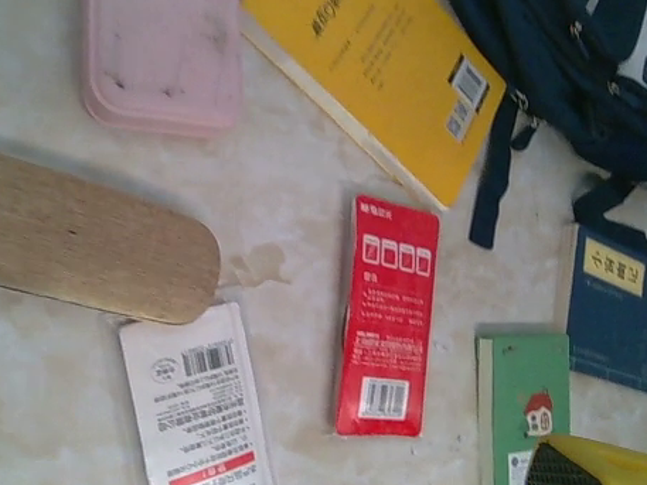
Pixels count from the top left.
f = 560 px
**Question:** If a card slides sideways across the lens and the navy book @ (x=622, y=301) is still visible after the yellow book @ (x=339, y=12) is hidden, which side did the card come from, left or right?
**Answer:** left

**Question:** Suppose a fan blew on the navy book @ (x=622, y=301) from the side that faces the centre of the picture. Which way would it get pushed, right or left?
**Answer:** right

